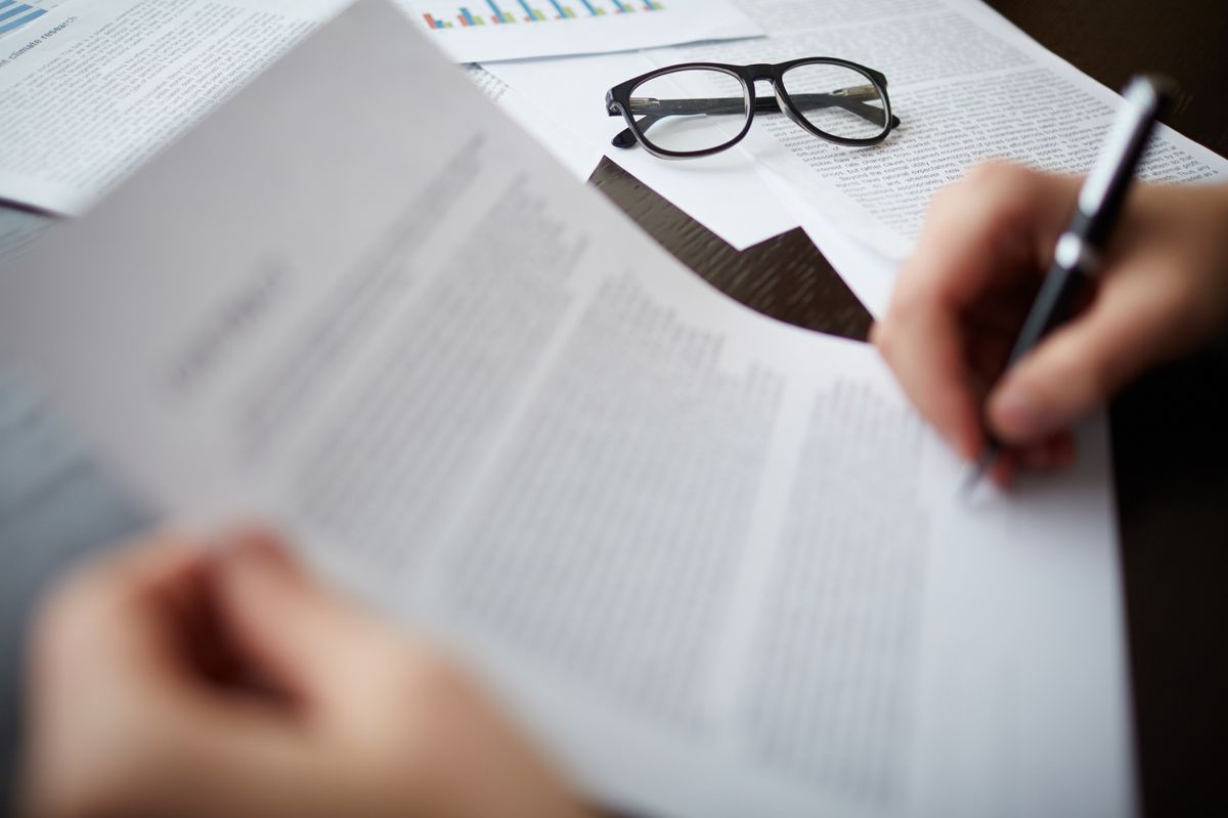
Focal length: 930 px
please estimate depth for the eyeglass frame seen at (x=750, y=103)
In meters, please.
Somewhere near 0.426 meters.

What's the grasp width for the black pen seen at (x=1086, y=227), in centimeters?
My estimate is 1.2 centimeters.

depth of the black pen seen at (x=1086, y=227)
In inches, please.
That's 10.4 inches.

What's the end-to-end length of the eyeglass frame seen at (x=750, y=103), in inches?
I'd put the eyeglass frame seen at (x=750, y=103) at 5.2 inches.

